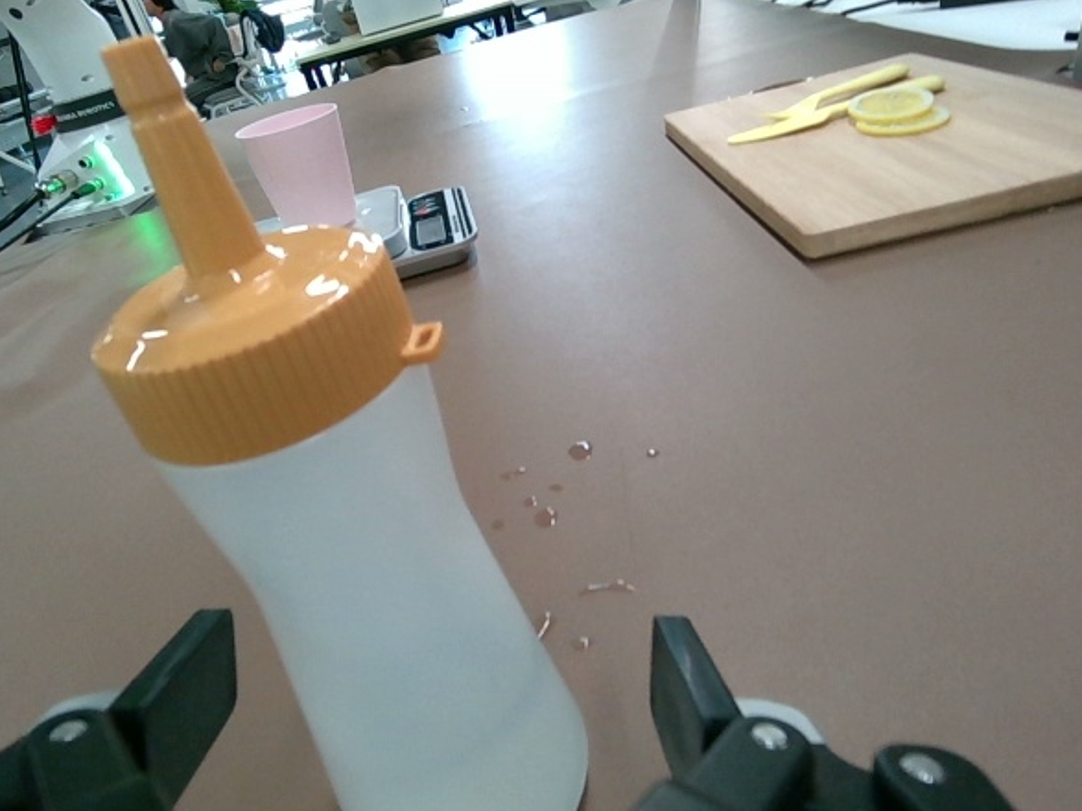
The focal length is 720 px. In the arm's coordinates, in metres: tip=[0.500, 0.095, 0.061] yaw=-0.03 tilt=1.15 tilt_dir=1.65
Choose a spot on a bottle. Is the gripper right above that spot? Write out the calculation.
Bottle: pixel (345, 537)
Where the gripper would land: (449, 631)
Offset right in the image: about -0.002 m
Offset up in the image: about -0.019 m, ignoring height (the point only appears above the landing spot because of the viewpoint)
Image right, in the arm's axes = (cos(yaw), sin(yaw)) = (cos(-0.03), sin(-0.03)) = (1.000, -0.030)
Image up, in the arm's axes = (-sin(yaw), cos(yaw)) = (0.030, 1.000)
Move = offset right * image right + offset up * image up = -0.002 * (1.000, -0.030) + (-0.019) * (0.030, 1.000) = (-0.003, -0.019) m
Target = tip + move = (0.500, 0.095) + (-0.003, -0.019) = (0.497, 0.076) m
Distance to move = sqrt((-0.003)^2 + (-0.019)^2) = 0.019 m
Lined up (within 0.02 m)? 0.019 < 0.02, so yes
